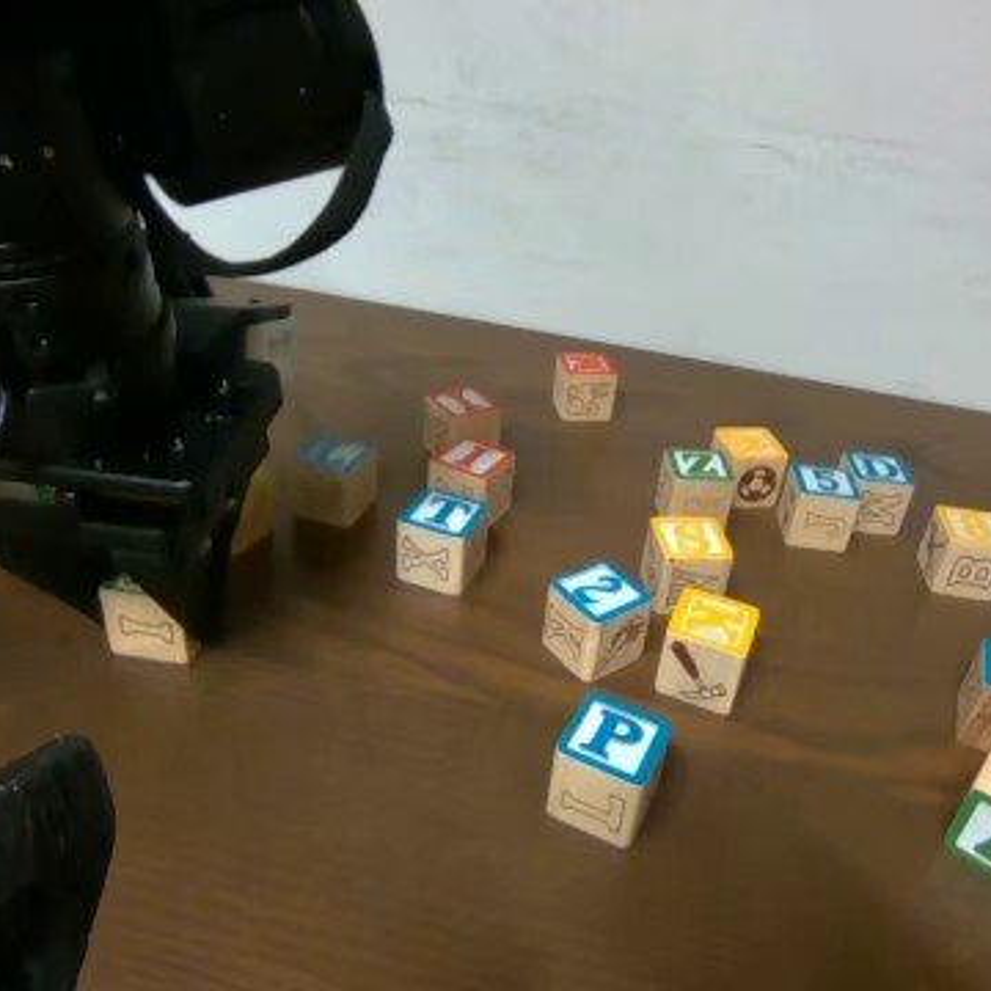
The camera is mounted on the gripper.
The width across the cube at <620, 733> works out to 31 mm.
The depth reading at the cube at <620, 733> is 278 mm.
